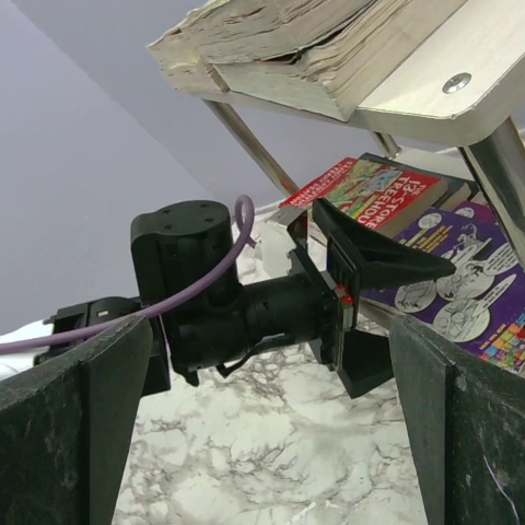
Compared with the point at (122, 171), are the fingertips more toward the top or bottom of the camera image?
bottom
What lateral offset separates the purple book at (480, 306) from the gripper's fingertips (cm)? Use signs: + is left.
-15.2
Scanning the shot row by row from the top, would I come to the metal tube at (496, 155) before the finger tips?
yes
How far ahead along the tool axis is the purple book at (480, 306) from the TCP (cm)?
12.0
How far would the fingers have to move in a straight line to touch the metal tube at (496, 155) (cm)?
12.5
